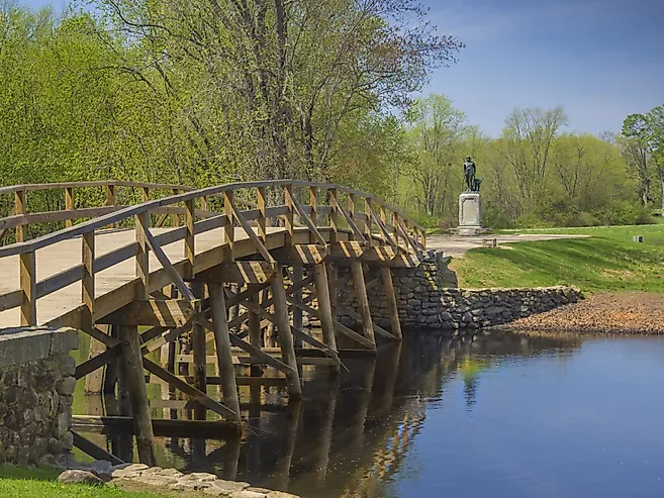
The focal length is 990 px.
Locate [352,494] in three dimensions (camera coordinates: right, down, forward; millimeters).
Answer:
(252, 3058, 12277)

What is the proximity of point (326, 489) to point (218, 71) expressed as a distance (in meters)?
16.5

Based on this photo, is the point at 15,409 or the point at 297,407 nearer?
the point at 15,409

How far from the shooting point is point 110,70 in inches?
1345

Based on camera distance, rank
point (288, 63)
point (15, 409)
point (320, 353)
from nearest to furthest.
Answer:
point (15, 409) → point (320, 353) → point (288, 63)

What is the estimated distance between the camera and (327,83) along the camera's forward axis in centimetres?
2806

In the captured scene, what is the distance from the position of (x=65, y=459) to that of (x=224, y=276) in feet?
21.8

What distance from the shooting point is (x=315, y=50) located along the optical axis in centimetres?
2768

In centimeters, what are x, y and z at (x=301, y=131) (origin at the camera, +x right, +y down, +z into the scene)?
(-85, -327, 2749)

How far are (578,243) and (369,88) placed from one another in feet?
44.9

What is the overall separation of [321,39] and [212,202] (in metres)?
6.04

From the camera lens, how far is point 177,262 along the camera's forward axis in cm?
1412

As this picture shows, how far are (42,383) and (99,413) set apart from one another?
304 inches

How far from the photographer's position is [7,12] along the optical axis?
39.5 m

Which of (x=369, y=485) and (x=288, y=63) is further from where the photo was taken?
(x=288, y=63)

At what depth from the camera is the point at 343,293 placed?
28.2 meters

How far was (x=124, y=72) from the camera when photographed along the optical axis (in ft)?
107

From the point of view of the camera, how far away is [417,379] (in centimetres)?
2112

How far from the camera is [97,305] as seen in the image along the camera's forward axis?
11.7m

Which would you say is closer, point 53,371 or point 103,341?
point 53,371

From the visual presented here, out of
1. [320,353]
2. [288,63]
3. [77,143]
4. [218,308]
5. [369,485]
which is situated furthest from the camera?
[77,143]

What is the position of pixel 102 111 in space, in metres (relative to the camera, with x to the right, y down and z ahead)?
(-8.18, -4.90, 35.07)

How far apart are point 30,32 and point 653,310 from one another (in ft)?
104
